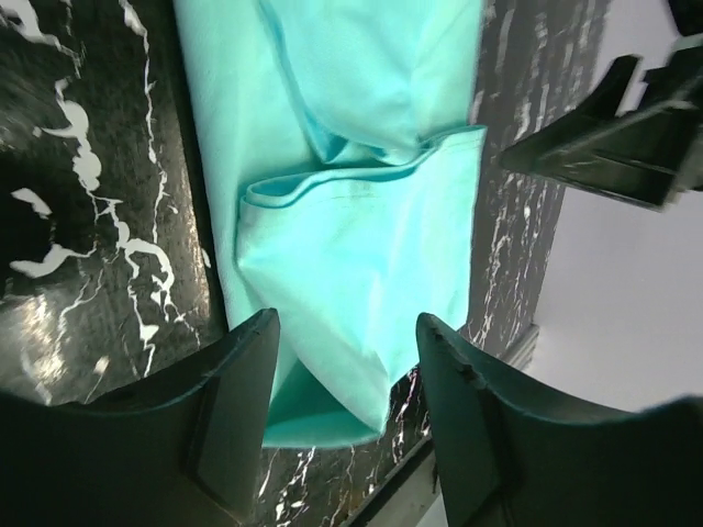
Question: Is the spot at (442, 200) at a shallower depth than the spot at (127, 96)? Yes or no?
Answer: no

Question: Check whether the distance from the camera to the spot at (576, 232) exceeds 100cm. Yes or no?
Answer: no

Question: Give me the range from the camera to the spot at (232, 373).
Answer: 9.5cm

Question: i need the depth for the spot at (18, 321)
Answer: 14.1cm

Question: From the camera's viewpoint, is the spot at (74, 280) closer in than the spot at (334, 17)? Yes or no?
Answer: yes

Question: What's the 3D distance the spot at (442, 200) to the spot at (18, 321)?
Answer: 25.9cm

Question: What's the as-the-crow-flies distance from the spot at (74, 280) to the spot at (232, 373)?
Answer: 9.3cm

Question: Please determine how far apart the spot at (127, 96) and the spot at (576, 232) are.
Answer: 75.1cm

